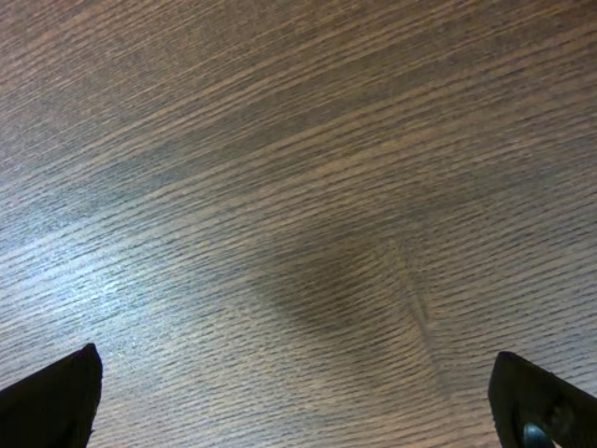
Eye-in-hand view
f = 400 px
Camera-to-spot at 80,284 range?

6.0 inches

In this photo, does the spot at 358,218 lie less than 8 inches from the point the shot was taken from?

yes

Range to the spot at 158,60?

5.6 inches

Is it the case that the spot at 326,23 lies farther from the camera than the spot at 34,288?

no

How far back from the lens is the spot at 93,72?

5.8 inches

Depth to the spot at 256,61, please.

5.4 inches

